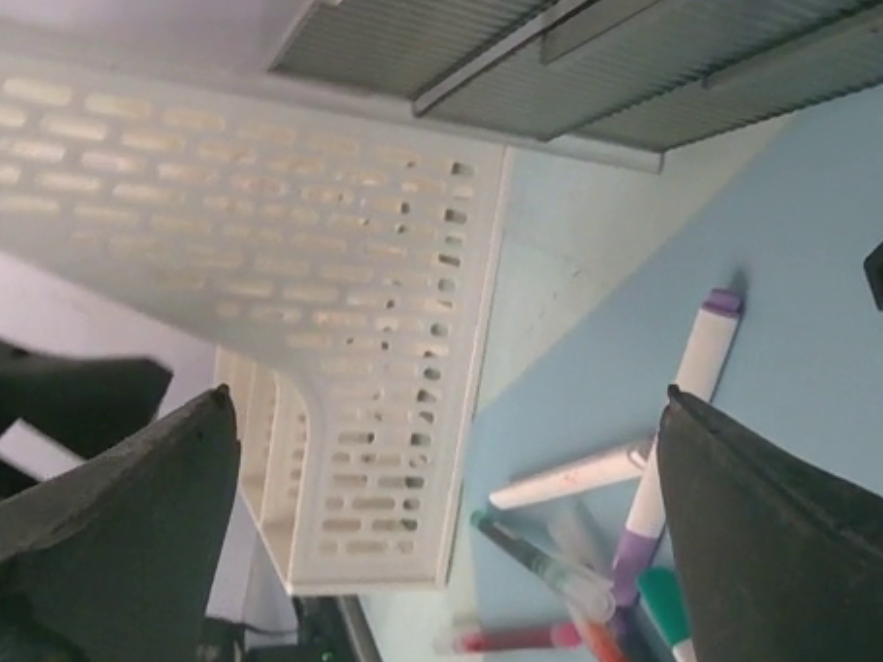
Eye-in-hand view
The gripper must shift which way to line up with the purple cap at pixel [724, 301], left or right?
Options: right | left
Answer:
right
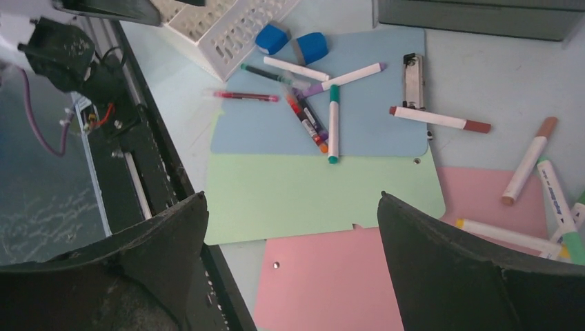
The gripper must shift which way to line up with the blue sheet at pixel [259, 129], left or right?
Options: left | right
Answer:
left
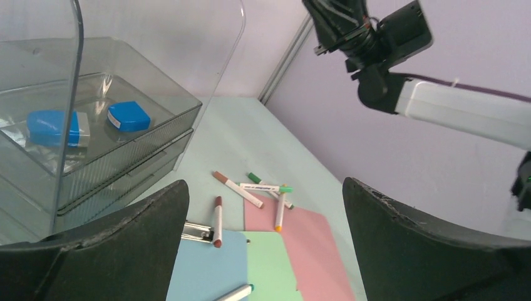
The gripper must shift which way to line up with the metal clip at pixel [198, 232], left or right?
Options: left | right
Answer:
left
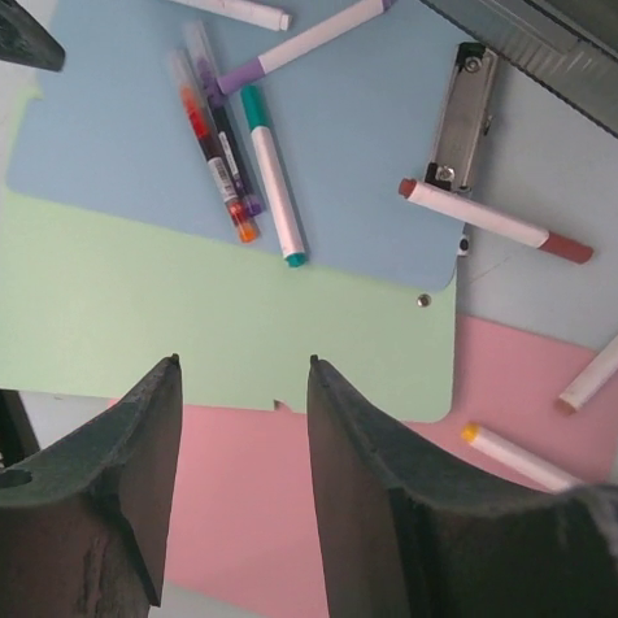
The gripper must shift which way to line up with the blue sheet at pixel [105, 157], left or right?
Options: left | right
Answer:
left
